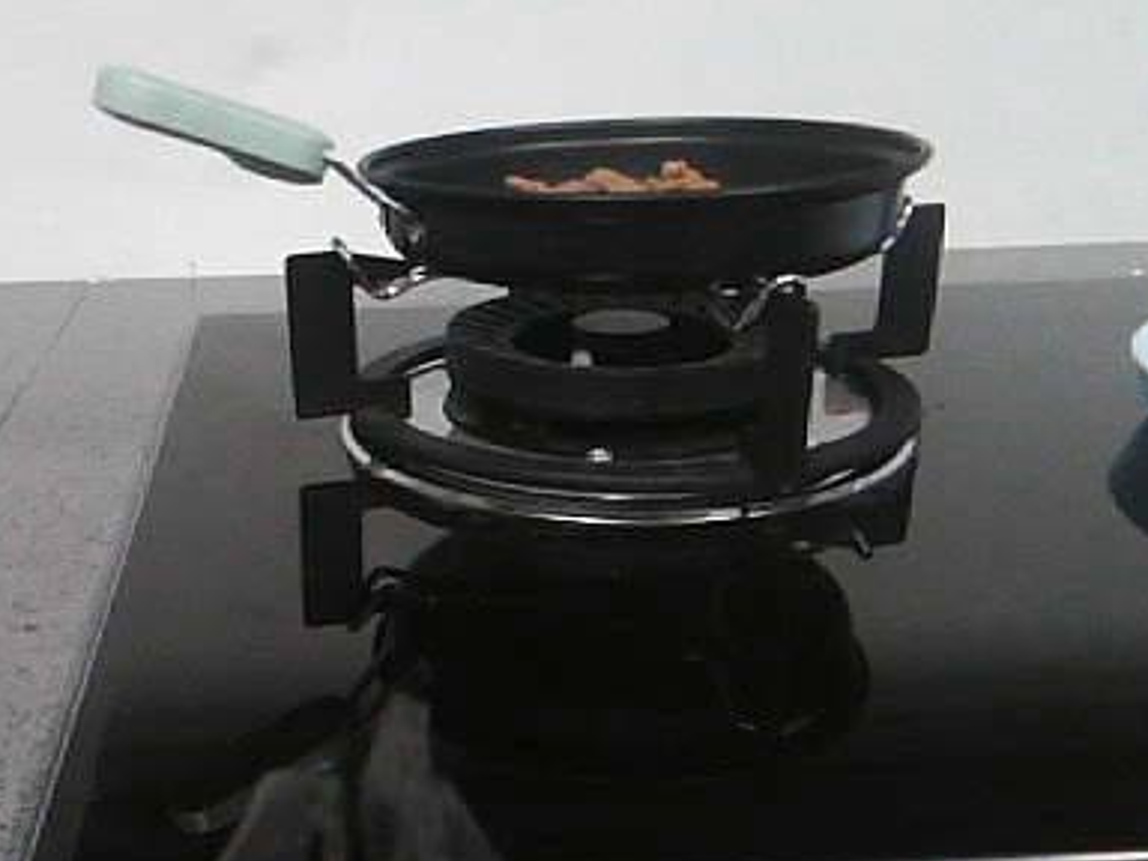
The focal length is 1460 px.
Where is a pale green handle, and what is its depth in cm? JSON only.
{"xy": [210, 121], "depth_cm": 38.1}
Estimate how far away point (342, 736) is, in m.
0.30
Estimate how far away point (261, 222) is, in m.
0.71
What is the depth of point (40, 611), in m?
0.37
